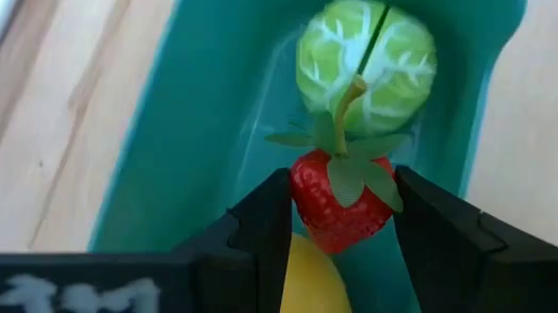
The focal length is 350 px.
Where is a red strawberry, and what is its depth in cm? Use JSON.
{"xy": [341, 226], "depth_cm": 9.5}
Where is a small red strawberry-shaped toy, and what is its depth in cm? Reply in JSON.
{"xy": [345, 195], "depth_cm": 9.2}
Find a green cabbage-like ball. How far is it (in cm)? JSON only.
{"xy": [399, 68], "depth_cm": 11.5}
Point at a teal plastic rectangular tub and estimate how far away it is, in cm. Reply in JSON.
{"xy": [219, 100], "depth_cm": 14.2}
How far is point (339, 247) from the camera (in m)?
0.10
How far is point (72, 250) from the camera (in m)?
0.17
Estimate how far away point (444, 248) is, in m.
0.07
